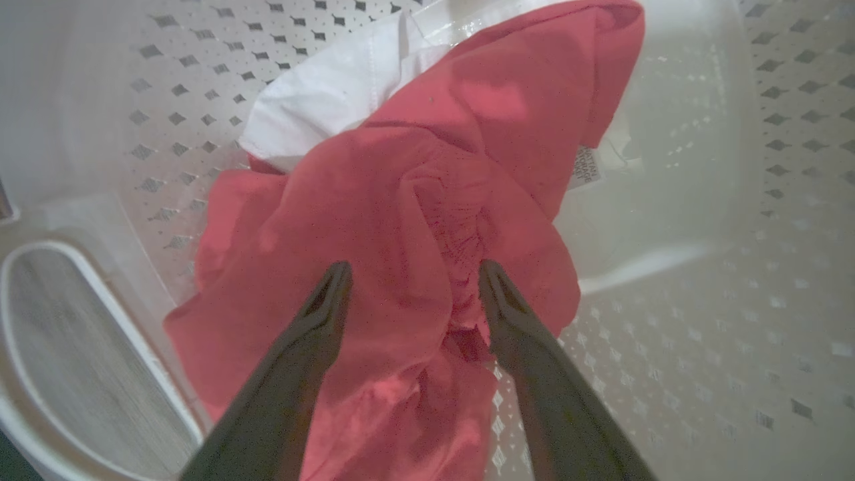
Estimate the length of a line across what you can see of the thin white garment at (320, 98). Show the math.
True size ≈ 10.3 cm
Edges: (245, 150), (419, 30)
Apparent size = sqrt((419 - 245)^2 + (150 - 30)^2) = 211 px
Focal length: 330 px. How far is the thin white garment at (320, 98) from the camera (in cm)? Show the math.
Depth = focal length * true size / apparent size = 330 * 10.3 / 211 = 16.1 cm
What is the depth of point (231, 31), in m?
0.10
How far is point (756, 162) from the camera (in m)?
0.14
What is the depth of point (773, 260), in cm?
14.2
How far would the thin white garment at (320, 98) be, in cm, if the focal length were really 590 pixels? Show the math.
Depth = focal length * true size / apparent size = 590 * 10.3 / 211 = 28.8 cm
